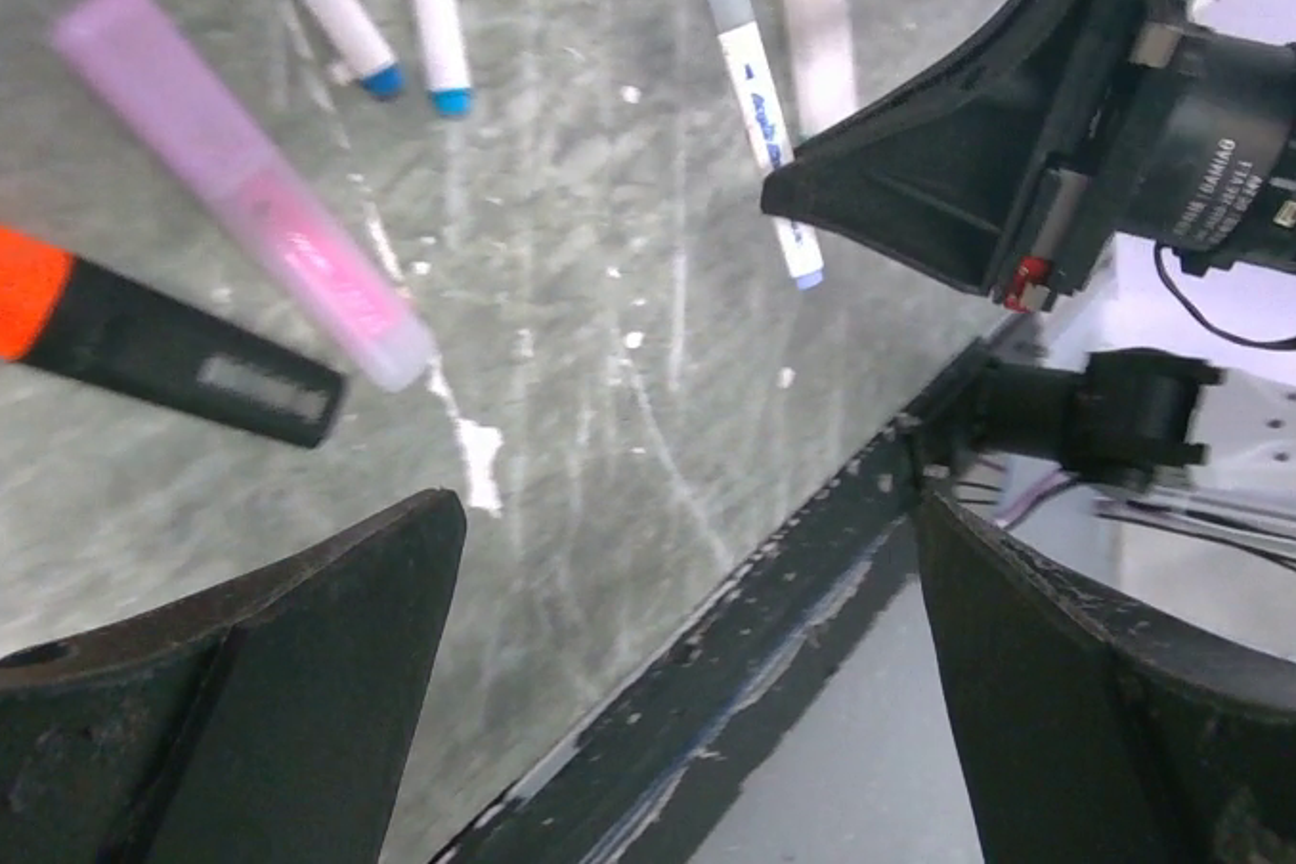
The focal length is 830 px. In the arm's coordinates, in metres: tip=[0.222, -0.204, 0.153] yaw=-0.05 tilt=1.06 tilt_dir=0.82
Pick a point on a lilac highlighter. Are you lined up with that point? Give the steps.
Lilac highlighter: at (117, 37)
Going straight down, the gripper lands at: (343, 418)
Gap right in the image ≈ -0.049 m
Gap up in the image ≈ 0.094 m
Image right, in the arm's axes = (cos(yaw), sin(yaw)) = (cos(-0.05), sin(-0.05)) = (0.999, -0.050)
Image up, in the arm's axes = (-sin(yaw), cos(yaw)) = (0.050, 0.999)
Move = gap right × image right + gap up × image up = -0.049 × (0.999, -0.050) + 0.094 × (0.050, 0.999) = (-0.044, 0.096) m
Target = tip + move = (0.222, -0.204) + (-0.044, 0.096) = (0.178, -0.108) m
Distance to move = √((-0.044)² + 0.096²) = 0.106 m
Lined up (within 0.02 m)? 0.106 ≥ 0.02, so no
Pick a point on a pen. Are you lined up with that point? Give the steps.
Pen: at (16, 299)
Going straight down, the gripper lands at: (343, 418)
Gap right in the image ≈ -0.072 m
Gap up in the image ≈ 0.036 m
Image right, in the arm's axes = (cos(yaw), sin(yaw)) = (cos(-0.05), sin(-0.05)) = (0.999, -0.050)
Image up, in the arm's axes = (-sin(yaw), cos(yaw)) = (0.050, 0.999)
Move = gap right × image right + gap up × image up = -0.072 × (0.999, -0.050) + 0.036 × (0.050, 0.999) = (-0.070, 0.040) m
Target = tip + move = (0.222, -0.204) + (-0.070, 0.040) = (0.152, -0.164) m
Distance to move = √((-0.070)² + 0.040²) = 0.081 m
Lined up (within 0.02 m)? 0.081 ≥ 0.02, so no
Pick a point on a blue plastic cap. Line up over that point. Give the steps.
Blue plastic cap: at (387, 81)
Going straight down, the gripper lands at: (343, 418)
Gap right in the image ≈ 0.019 m
Gap up in the image ≈ 0.097 m
Image right, in the arm's axes = (cos(yaw), sin(yaw)) = (cos(-0.05), sin(-0.05)) = (0.999, -0.050)
Image up, in the arm's axes = (-sin(yaw), cos(yaw)) = (0.050, 0.999)
Move = gap right × image right + gap up × image up = 0.019 × (0.999, -0.050) + 0.097 × (0.050, 0.999) = (0.024, 0.096) m
Target = tip + move = (0.222, -0.204) + (0.024, 0.096) = (0.246, -0.108) m
Distance to move = √(0.024² + 0.096²) = 0.099 m
Lined up before moving (within 0.02 m)? 0.099 ≥ 0.02, so no
